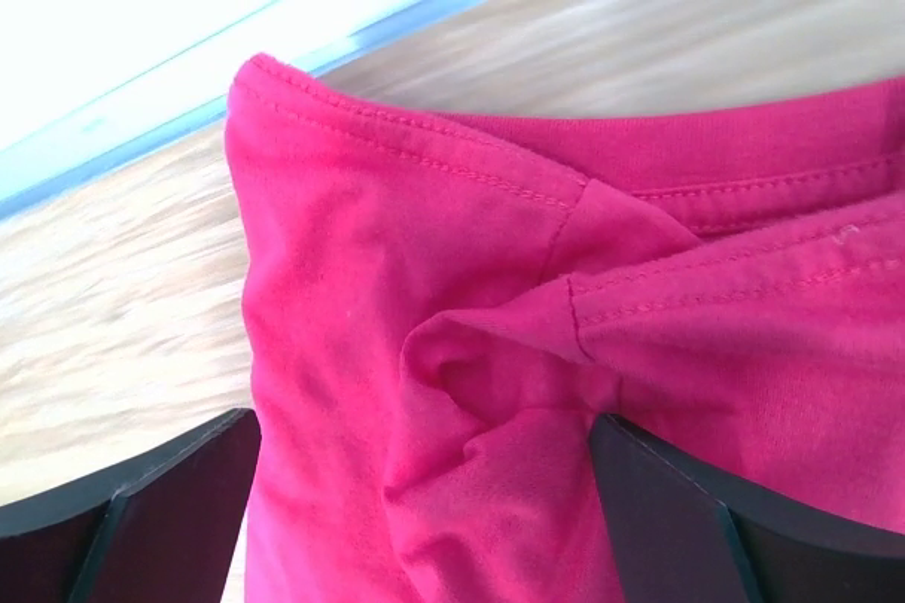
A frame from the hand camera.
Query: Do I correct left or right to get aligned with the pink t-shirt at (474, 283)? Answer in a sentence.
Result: It's right for the pink t-shirt.
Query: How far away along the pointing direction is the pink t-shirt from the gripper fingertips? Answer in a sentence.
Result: It's 2.7 cm.
